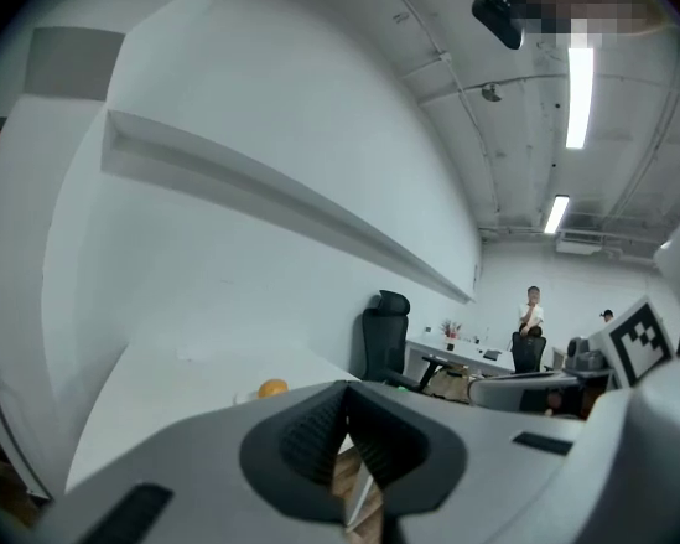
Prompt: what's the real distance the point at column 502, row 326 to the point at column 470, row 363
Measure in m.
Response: ~3.51 m

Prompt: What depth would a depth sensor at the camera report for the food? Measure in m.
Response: ~0.39 m

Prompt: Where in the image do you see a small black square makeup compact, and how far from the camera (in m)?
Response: No small black square makeup compact in this image

